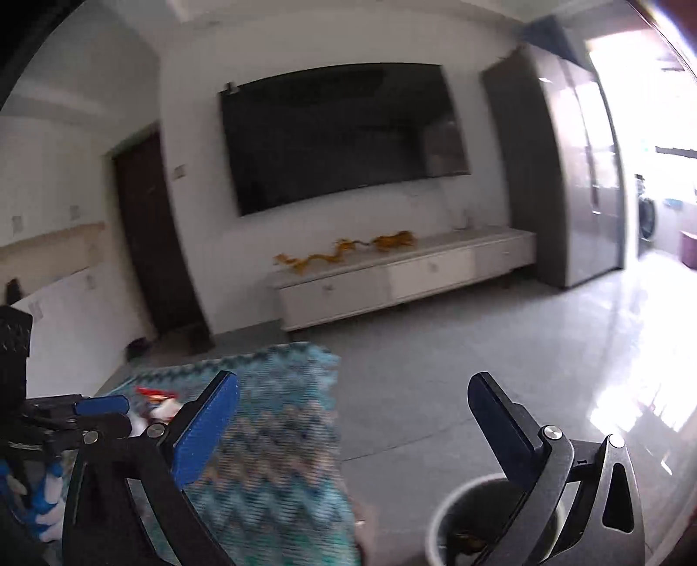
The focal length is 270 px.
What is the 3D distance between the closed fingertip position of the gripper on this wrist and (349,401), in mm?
986

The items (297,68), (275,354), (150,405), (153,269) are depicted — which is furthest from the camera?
(153,269)

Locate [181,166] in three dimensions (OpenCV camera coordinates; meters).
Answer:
(-1.149, -0.867, 1.369)

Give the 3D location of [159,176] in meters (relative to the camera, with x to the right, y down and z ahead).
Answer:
(-1.800, -1.106, 1.823)

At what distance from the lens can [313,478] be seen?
10.14 inches

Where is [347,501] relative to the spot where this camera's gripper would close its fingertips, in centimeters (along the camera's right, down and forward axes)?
(-0.8, 20.0, 11.5)

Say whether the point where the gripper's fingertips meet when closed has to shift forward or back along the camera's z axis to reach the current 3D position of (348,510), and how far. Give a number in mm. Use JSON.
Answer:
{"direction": "forward", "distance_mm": 100}

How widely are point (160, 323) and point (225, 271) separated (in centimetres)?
139.2

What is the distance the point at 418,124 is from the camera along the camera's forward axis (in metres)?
1.48

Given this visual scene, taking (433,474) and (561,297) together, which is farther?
(561,297)

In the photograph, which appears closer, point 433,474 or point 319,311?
point 433,474

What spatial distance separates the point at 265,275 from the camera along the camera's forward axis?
1669 millimetres

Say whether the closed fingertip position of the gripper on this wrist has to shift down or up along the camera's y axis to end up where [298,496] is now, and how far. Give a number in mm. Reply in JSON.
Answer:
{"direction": "down", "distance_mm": 186}

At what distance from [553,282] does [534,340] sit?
0.76 metres

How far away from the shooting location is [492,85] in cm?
137.6

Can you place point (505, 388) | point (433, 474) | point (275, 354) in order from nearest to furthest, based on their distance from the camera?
point (275, 354) → point (433, 474) → point (505, 388)

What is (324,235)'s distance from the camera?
65.04 inches

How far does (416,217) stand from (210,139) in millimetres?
1485

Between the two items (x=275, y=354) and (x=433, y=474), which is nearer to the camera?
(x=275, y=354)

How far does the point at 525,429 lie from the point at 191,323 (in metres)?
2.77

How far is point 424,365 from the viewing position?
1155 mm

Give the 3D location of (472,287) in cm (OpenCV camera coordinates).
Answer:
(85.3, -6.4, 180.6)

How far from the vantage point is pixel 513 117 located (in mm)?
1353

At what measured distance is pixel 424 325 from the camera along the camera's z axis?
147.6cm

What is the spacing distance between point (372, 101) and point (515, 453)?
1850 mm

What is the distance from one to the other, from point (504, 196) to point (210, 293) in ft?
7.59

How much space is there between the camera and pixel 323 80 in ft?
4.23
